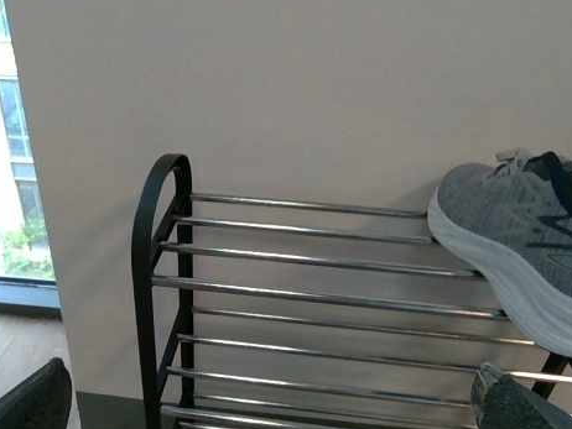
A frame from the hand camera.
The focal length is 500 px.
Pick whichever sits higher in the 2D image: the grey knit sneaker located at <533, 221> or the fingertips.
The grey knit sneaker located at <533, 221>
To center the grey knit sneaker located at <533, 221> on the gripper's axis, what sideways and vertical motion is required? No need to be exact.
Right: 22 cm, down: 8 cm
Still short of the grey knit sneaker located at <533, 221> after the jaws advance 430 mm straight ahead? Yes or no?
No
